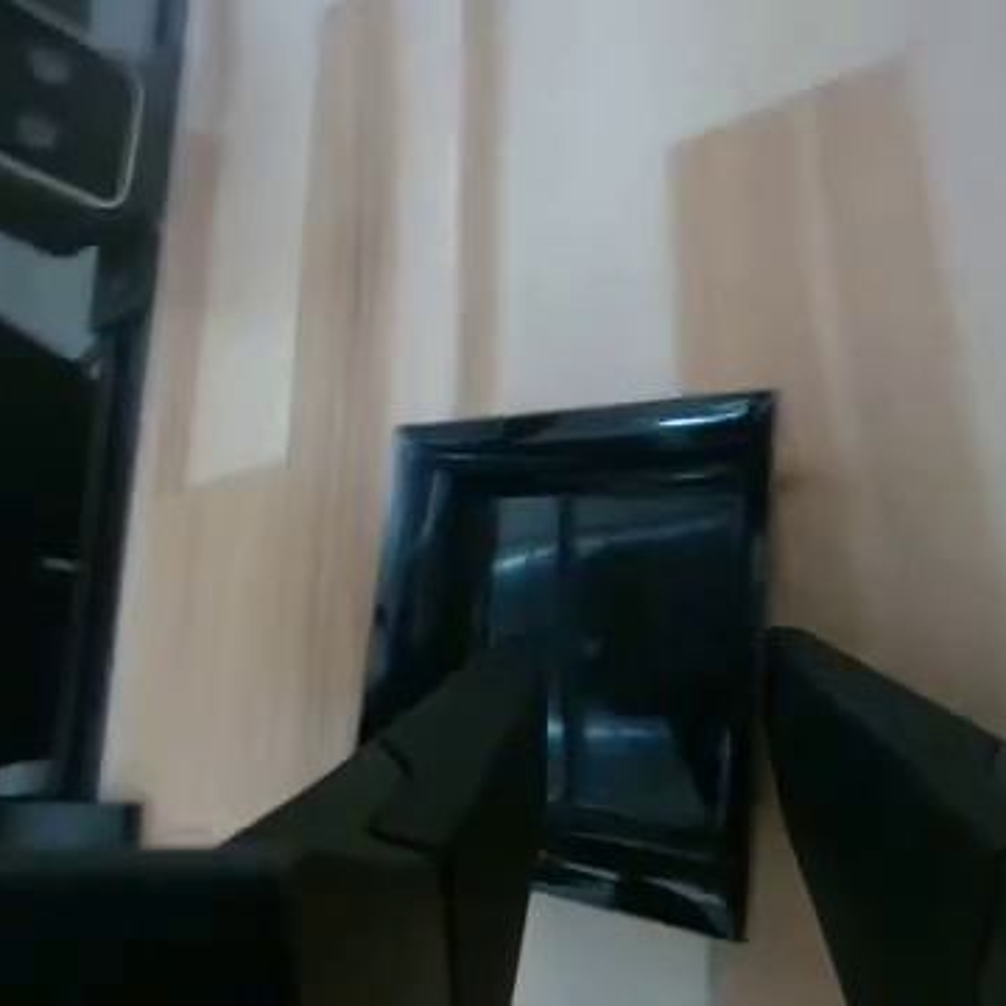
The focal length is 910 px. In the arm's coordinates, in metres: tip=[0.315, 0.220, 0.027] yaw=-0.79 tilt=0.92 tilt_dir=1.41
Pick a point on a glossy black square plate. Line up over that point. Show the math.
Glossy black square plate: at (579, 518)
Spot straight below the gripper: (712, 672)
Offset right in the picture ≈ -0.016 m
Offset up in the picture ≈ 0.022 m
Picture right, in the arm's axes = (cos(yaw), sin(yaw)) = (cos(-0.79), sin(-0.79)) = (0.704, -0.710)
Picture up, in the arm's axes = (-sin(yaw), cos(yaw)) = (0.710, 0.704)
Move = offset right × picture right + offset up × picture up = -0.016 × (0.704, -0.710) + 0.022 × (0.710, 0.704) = (0.004, 0.027) m
Target = tip + move = (0.315, 0.220) + (0.004, 0.027) = (0.319, 0.247) m
Distance to move = √(0.004² + 0.027²) = 0.027 m
Lined up to begin with (within 0.02 m)? 0.027 ≥ 0.02, so no
